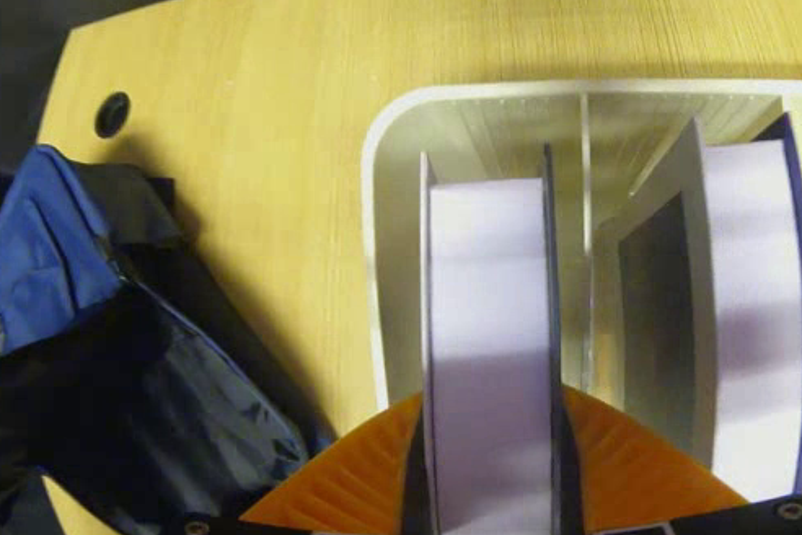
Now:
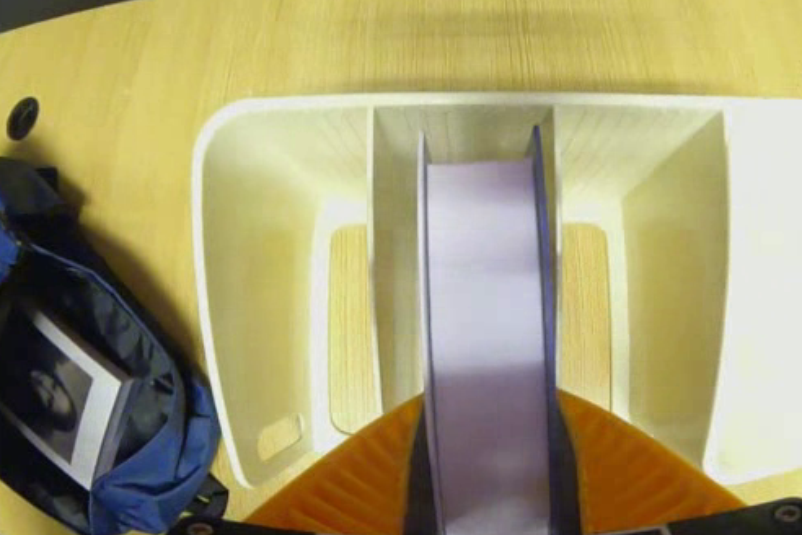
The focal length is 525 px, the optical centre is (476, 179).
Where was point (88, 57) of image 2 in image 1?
[184, 48]
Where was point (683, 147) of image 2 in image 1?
out of view
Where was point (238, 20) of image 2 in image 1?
[354, 4]
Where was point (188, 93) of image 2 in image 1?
[303, 83]
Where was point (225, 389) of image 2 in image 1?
hidden
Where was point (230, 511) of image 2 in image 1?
hidden
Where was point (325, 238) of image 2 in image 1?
hidden
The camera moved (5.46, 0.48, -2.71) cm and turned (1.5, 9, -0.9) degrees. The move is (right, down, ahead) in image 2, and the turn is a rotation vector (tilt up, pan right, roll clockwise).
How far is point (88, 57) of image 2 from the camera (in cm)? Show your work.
Match in image 1: (184, 48)
Lens distortion: too large to triangulate
Depth ≈ 44.1 cm
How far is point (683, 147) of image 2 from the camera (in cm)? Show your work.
Match in image 1: out of view, so can't triangulate
Depth ≈ 27.0 cm
